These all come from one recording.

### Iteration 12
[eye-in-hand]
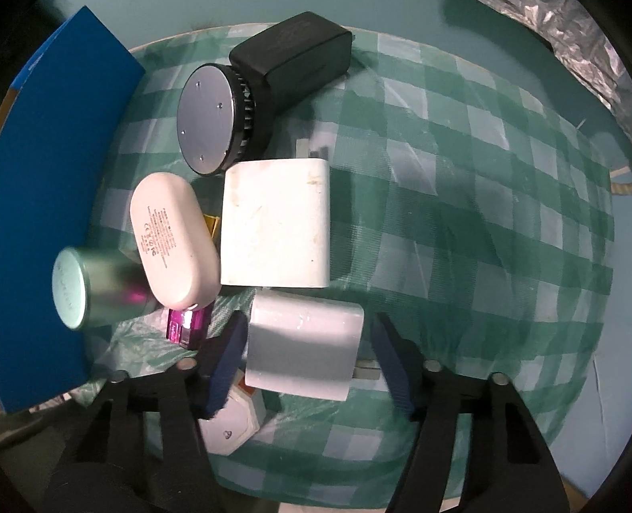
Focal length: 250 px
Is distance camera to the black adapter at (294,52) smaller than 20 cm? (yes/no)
yes

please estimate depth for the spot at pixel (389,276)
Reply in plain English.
That's 12.9 cm.

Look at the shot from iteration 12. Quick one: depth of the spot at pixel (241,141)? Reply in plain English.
It's roughly 9.4 cm from the lens.


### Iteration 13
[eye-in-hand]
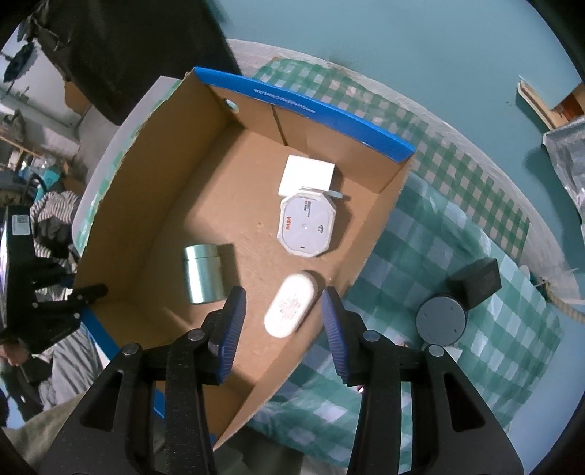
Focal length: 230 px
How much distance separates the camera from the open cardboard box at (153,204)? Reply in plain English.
I'd say 23.7 cm.

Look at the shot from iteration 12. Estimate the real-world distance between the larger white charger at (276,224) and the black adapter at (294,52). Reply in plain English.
Straight line: 9.2 cm.

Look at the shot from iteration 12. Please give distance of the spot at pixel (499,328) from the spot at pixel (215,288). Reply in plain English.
Estimated: 17.0 cm.

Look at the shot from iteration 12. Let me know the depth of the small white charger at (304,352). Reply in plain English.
10.2 cm from the camera.

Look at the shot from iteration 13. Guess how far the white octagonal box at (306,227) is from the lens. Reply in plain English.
It's about 21.1 cm away.

